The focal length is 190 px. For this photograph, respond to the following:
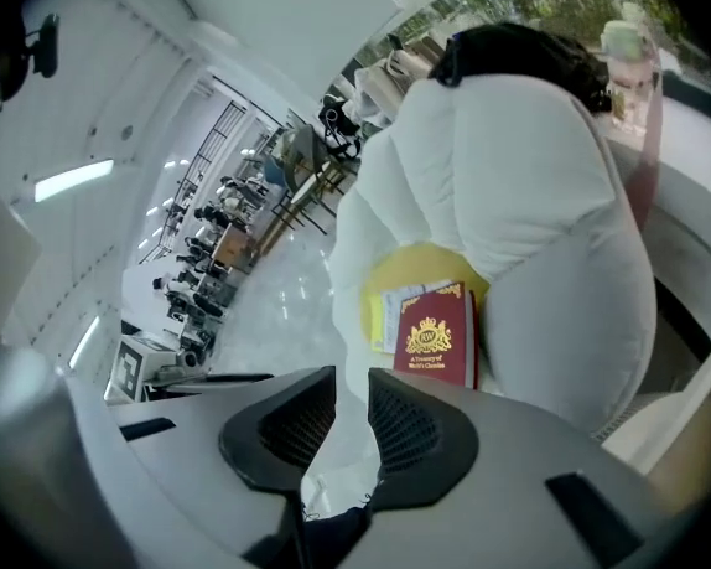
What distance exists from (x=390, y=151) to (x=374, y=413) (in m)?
0.543

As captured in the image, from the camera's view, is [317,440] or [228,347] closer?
[317,440]

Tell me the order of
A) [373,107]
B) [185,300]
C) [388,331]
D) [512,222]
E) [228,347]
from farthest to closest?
[185,300]
[228,347]
[373,107]
[388,331]
[512,222]

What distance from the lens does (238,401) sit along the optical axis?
0.061m

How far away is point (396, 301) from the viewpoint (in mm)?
522

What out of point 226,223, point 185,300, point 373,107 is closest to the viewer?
point 373,107

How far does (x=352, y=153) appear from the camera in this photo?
1400 mm

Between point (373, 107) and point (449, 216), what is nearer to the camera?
point (449, 216)

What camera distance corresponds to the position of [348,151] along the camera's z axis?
1397mm

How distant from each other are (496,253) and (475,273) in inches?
5.99

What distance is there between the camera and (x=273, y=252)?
2661 mm

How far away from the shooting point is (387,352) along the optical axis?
1.718 ft

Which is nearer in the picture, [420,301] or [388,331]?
[420,301]

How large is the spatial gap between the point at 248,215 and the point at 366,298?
3.707 metres

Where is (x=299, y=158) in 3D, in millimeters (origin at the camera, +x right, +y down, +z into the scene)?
(-457, -1028, 1306)

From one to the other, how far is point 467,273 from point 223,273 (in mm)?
4285

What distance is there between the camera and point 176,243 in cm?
331.5

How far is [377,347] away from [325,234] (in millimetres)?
1279

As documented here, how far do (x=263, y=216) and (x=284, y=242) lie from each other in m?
1.271

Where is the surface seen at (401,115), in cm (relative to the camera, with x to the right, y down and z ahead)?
(10.7, -37.5, 32.5)

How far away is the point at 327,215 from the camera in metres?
1.751

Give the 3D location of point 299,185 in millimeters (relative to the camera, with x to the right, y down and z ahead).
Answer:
(-467, -822, 1401)

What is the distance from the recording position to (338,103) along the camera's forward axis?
0.955 meters
